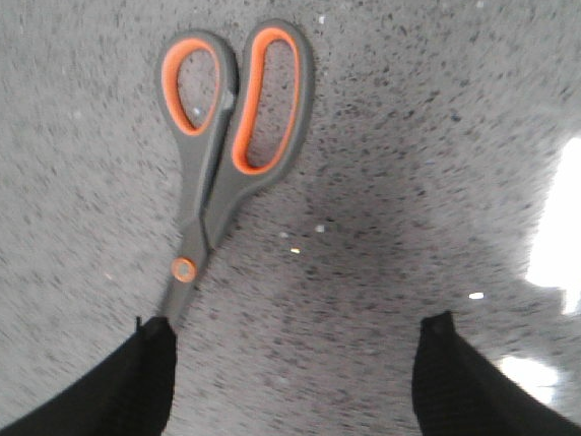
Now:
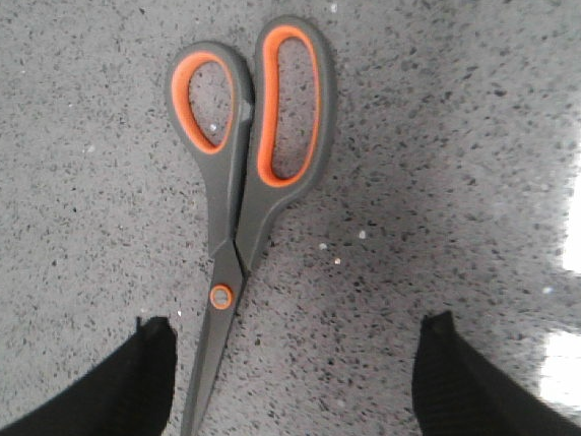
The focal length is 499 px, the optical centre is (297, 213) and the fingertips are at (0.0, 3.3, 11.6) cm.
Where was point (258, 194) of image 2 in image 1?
[229, 178]
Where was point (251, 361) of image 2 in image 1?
[205, 333]
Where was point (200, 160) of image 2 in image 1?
[180, 139]
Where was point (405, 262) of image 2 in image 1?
[355, 258]
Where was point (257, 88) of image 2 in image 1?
[242, 81]
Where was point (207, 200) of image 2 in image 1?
[181, 178]
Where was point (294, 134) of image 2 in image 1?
[269, 128]
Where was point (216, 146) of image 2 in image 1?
[196, 129]
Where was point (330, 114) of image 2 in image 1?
[305, 115]
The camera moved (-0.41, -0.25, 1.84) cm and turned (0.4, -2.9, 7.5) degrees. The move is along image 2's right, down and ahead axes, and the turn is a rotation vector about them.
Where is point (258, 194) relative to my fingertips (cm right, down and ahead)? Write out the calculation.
Same point in image 1: (229, 178)
Lens distortion: small
With the camera's turn undone = (229, 178) rotated by (-0.4, 2.9, -7.5) degrees = (251, 189)
Shift in x = 251 − 258 = -7 px, too small to triangulate
Depth by eye ≈ 21.0 cm
Right of the camera = (x − centre x) × depth / focal length = (258 − 297) × 21.0 / 499 = -1.6 cm
Down from the camera = (y − centre y) × depth / focal length = (194 − 213) × 21.0 / 499 = -0.8 cm
From the fingertips = (right, down, depth) − fingertips = (-1.6, -0.8, 21.0) − (0.0, 3.3, 11.6) = (-1.6, -4.1, 9.4) cm
Would closing now pinch that exact spot? no
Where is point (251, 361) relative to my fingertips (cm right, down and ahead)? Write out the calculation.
Same point in image 1: (205, 333)
Lens distortion: small
With the camera's turn undone = (205, 333) rotated by (-0.4, 2.9, -7.5) degrees = (247, 345)
Shift in y = 345 − 361 = -16 px
Pixels from centre = 345 − 213 = 132 px
Depth = (focal length × move down − pixels from centre × move ahead) / shift = (499 × (-0.25) − 132 × 1.84) / (-16) = (-124.75 − 242.88) / (-16) = -367.63 / (-16) = 23.0 cm
Right of the camera = (x − centre x) × depth / focal length = (251 − 297) × 23.0 / 499 = -2.1 cm
Down from the camera = (y − centre y) × depth / focal length = (361 − 213) × 23.0 / 499 = 6.8 cm
From the fingertips = (right, down, depth) − fingertips = (-2.1, 6.8, 23.0) − (0.0, 3.3, 11.6) = (-2.1, 3.5, 11.4) cm
Would closing now pinch that exact spot? no
